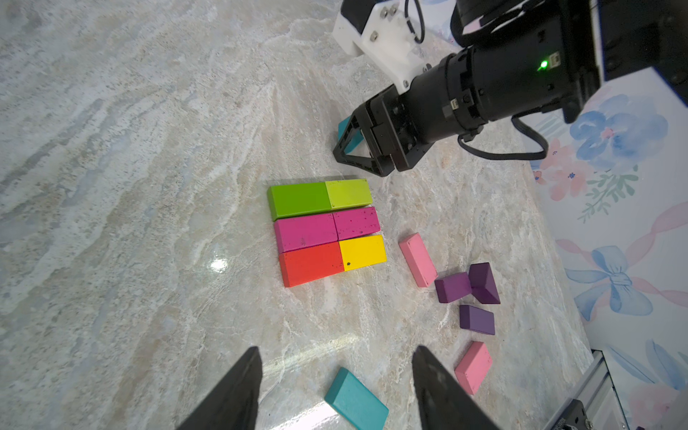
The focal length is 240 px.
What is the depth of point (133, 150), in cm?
19.0
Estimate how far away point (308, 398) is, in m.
0.212
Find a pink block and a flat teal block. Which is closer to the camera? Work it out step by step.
Pink block: at (417, 259), depth ≈ 30.4 cm
Flat teal block: at (355, 400), depth ≈ 21.8 cm
Compare the depths: 21.8 < 30.4
Closer: flat teal block
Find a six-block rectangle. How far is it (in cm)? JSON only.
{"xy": [327, 230], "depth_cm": 24.7}
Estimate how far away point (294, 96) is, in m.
0.284
